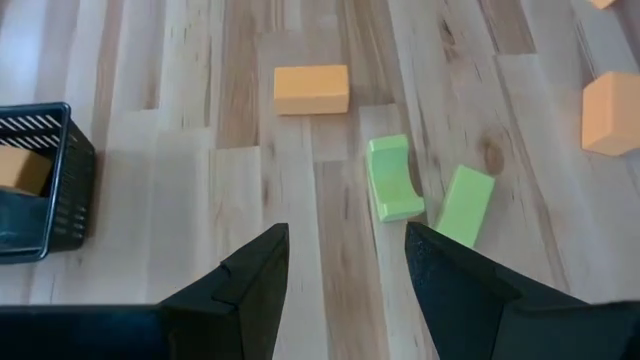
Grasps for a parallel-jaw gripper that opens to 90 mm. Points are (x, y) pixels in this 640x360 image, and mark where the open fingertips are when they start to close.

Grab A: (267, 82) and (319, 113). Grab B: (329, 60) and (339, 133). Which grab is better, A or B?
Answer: B

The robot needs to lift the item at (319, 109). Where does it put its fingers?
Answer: [[284, 61], [326, 136]]

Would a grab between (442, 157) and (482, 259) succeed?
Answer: Yes

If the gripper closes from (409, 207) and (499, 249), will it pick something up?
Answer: No

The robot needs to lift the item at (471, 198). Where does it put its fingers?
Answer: [[430, 191], [492, 218]]

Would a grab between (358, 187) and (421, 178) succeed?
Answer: Yes

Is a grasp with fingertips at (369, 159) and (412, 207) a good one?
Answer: No

